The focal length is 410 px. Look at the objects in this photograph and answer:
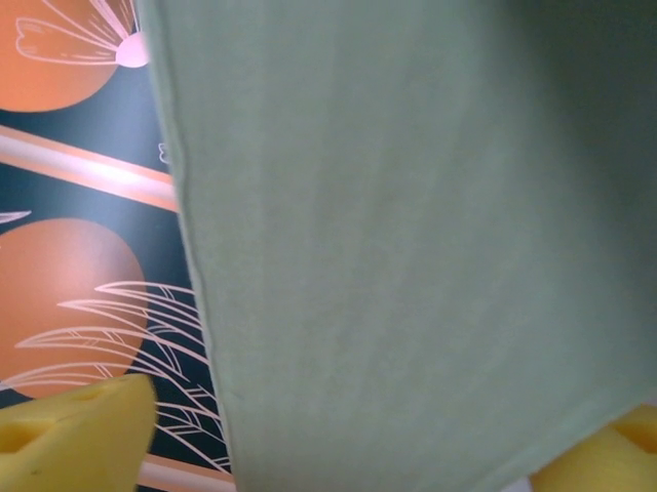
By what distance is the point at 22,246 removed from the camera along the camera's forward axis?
504mm

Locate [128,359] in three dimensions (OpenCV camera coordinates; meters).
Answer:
(-0.253, 0.142, 0.515)

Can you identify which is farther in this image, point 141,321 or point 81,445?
point 141,321

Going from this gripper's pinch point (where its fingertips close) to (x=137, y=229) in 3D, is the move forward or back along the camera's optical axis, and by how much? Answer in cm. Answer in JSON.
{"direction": "forward", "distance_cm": 41.8}

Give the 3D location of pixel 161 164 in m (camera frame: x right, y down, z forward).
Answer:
(-0.208, -0.106, 0.511)

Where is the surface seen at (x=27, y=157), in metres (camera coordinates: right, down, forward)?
(-0.374, -0.114, 0.502)

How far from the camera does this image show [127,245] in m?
0.512

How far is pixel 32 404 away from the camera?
0.076 metres

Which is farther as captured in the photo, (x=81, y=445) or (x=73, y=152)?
(x=73, y=152)

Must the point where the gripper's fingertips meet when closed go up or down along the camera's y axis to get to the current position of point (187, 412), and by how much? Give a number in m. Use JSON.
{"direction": "down", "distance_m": 0.178}

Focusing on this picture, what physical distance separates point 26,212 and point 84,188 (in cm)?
7.8

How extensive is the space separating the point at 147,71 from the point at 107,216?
0.190 meters

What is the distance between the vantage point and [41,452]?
0.212 ft

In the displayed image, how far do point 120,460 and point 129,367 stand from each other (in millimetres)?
499

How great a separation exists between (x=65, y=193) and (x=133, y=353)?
220 millimetres

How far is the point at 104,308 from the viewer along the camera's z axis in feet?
1.681

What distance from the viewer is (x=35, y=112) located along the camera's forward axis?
0.502 meters

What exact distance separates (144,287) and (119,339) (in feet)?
0.243

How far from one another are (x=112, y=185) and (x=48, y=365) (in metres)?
0.243

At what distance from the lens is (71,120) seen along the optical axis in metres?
0.504

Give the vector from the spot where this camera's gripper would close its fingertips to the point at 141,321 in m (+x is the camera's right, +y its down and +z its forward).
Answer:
(-0.238, 0.059, 0.422)

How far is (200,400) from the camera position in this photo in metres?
0.521

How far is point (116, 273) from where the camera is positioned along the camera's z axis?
20.16 inches

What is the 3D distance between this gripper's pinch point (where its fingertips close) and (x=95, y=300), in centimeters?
51.2
